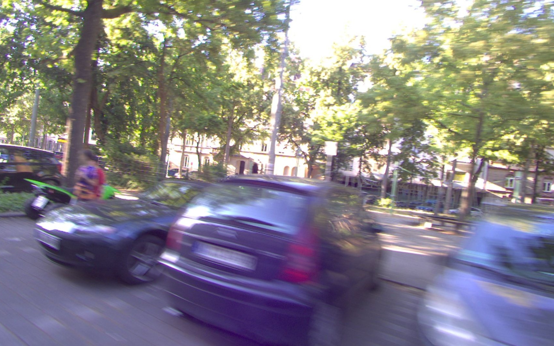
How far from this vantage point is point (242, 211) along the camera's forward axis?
3.04 m

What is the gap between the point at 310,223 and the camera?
251 cm

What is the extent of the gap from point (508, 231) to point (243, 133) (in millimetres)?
43360

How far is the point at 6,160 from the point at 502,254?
442 inches

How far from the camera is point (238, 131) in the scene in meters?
42.6

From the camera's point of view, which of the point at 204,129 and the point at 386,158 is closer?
the point at 204,129

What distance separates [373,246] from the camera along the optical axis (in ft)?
12.9

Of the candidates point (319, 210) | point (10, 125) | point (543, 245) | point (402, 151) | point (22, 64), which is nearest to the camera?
point (319, 210)

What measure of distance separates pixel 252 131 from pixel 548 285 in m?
42.7

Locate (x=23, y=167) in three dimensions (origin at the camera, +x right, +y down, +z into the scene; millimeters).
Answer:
(-7147, -138, 9148)

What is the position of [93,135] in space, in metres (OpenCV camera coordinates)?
(-14.01, -2.71, 24.71)

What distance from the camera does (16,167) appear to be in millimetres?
8997

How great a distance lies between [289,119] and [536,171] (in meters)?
26.6

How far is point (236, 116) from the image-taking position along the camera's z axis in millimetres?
45026

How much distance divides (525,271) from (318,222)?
2429mm

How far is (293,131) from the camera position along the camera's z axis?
36.2 m

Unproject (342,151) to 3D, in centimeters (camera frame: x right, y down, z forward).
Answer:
(477, -151, 2313)

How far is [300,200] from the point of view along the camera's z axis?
2.81 m

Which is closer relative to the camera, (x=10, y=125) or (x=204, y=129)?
(x=204, y=129)

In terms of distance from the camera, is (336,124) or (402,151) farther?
(402,151)

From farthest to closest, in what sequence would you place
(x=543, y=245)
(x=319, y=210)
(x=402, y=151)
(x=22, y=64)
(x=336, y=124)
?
(x=402, y=151), (x=336, y=124), (x=22, y=64), (x=543, y=245), (x=319, y=210)

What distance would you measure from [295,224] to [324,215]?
274mm

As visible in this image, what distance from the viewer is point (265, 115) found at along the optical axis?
107 ft
